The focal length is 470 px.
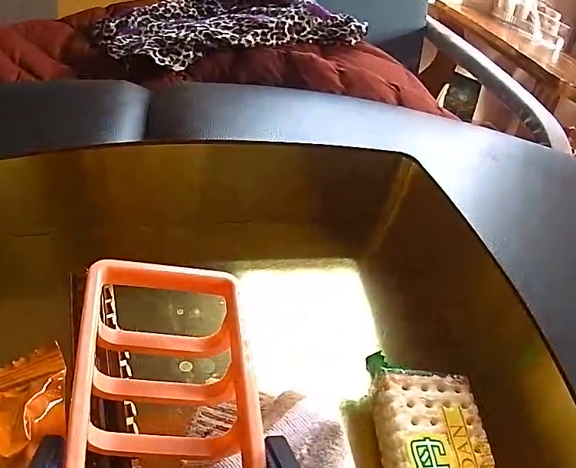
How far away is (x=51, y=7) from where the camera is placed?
761mm

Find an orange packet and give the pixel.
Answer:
(12, 414)

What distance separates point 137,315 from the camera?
0.204 meters

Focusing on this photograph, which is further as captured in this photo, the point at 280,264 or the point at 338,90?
the point at 338,90

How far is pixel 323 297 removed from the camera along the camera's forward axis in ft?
0.784

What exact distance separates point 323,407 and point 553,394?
0.106 metres

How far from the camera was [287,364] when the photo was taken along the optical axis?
0.203 meters

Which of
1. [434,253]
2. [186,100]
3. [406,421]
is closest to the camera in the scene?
[406,421]

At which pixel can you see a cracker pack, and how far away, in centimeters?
(440, 461), 15.0 centimeters

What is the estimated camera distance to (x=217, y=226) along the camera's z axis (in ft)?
0.837

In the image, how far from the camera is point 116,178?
8.63 inches

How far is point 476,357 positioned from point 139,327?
0.161 meters

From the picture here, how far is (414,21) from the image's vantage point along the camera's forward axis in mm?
935

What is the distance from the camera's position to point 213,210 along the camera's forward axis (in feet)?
0.818

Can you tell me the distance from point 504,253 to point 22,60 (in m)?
0.689

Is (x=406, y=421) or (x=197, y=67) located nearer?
(x=406, y=421)

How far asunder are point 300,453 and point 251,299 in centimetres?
11.0

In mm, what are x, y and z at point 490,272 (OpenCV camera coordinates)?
(96, 14, 207)

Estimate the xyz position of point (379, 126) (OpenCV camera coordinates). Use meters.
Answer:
(0.087, -0.099, 0.424)

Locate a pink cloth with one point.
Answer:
(294, 438)
